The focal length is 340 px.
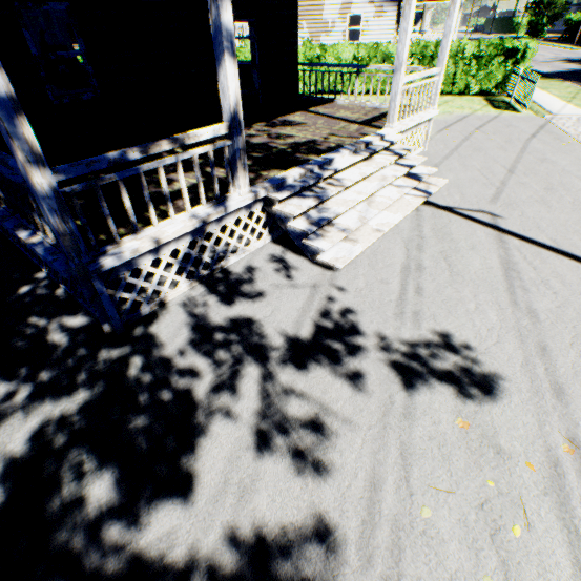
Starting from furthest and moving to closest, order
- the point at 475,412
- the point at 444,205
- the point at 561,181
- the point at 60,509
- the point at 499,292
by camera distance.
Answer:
the point at 561,181 → the point at 444,205 → the point at 499,292 → the point at 475,412 → the point at 60,509

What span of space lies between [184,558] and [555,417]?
141 inches

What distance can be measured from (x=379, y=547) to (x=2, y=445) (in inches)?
140

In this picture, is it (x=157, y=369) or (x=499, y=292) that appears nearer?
(x=157, y=369)

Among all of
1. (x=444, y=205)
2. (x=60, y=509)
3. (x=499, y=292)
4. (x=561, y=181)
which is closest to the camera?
(x=60, y=509)

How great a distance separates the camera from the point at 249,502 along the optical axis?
2.76 m

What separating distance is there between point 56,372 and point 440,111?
16513 mm

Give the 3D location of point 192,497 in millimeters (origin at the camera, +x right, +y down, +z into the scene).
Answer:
(-828, 1754, 2801)

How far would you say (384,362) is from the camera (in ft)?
12.8

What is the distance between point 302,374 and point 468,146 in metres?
10.1

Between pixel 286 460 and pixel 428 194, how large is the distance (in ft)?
20.5

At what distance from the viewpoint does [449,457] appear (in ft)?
9.96

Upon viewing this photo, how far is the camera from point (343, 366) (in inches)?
153

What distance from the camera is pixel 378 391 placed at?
3602 mm

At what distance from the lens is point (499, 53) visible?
52.0ft

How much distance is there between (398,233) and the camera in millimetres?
6314

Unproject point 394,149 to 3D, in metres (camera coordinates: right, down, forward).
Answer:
(2.38, -3.22, 7.81)

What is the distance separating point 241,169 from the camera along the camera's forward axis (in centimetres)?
494

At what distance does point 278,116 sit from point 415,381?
9021 millimetres

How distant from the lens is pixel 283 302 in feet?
15.8

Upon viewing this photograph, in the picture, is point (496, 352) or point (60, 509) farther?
point (496, 352)

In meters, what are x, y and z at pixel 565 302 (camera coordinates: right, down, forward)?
(3.78, 0.16, 4.69)

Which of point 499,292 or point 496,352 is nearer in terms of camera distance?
point 496,352
